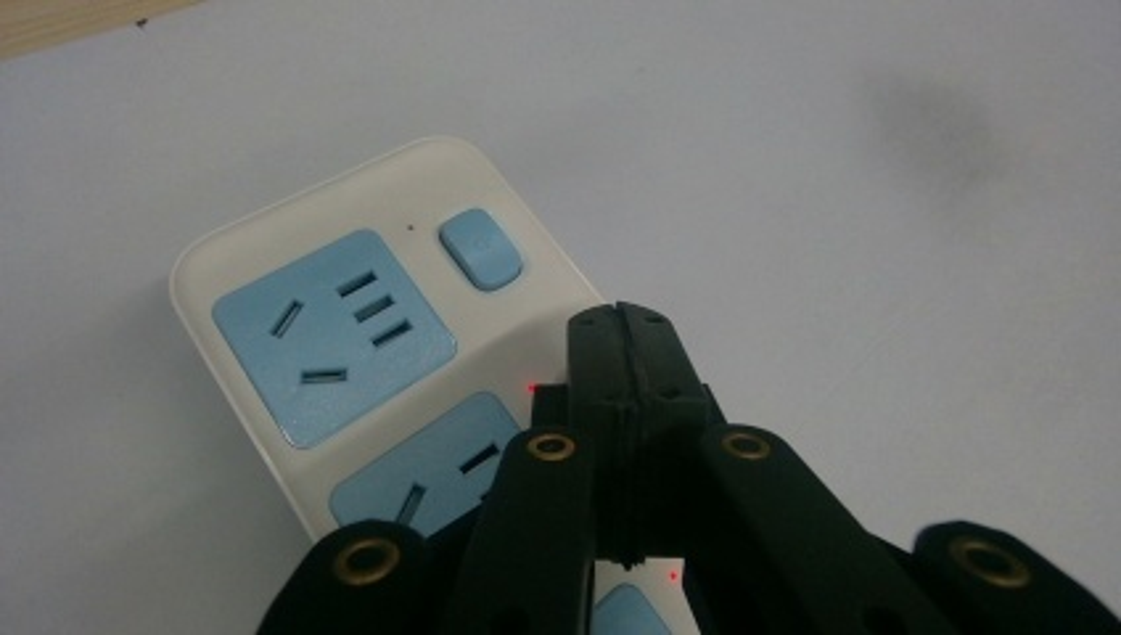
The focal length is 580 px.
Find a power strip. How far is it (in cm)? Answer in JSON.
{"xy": [379, 300], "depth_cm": 11.1}
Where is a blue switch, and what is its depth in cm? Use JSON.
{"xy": [479, 247], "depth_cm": 11.9}
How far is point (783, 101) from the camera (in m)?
0.20
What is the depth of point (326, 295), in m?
0.11
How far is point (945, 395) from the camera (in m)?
0.16
